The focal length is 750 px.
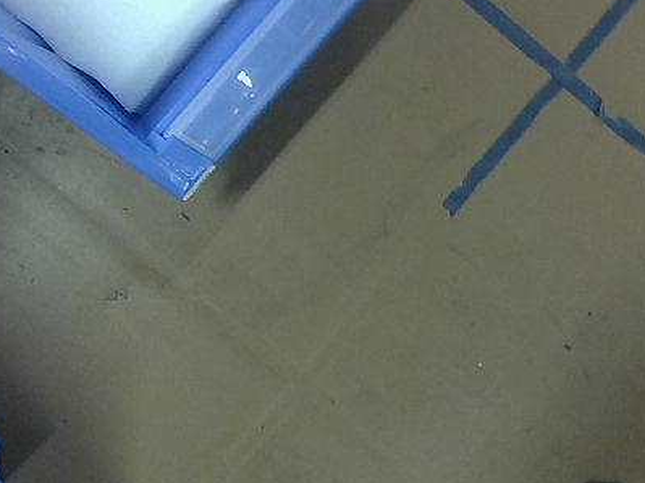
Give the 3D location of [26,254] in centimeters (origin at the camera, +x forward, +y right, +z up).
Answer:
(43.3, -17.3, -0.8)

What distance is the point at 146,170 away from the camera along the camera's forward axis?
36.6cm

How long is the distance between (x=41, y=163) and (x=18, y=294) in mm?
78

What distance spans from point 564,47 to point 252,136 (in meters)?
0.19

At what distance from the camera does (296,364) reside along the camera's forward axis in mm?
448

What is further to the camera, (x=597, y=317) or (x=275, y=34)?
(x=597, y=317)

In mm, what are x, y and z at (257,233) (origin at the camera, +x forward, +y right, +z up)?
(440, -38, 5)

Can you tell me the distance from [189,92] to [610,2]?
9.97 inches

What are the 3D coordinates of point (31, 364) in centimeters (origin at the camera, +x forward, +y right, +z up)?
(43.8, -17.2, -7.3)

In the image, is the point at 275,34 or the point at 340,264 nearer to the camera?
the point at 275,34

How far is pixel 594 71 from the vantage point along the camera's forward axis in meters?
0.44

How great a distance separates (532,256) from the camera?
451 mm

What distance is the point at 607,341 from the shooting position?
1.502 feet

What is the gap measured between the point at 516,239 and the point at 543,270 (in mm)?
25

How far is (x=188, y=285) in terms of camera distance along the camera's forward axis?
44.0 centimetres

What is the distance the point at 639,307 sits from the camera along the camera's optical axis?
0.46 meters

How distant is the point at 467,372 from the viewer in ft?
1.49

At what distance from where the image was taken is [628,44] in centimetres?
44.4

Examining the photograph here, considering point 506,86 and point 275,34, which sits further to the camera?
point 506,86

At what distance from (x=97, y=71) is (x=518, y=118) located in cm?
24.2
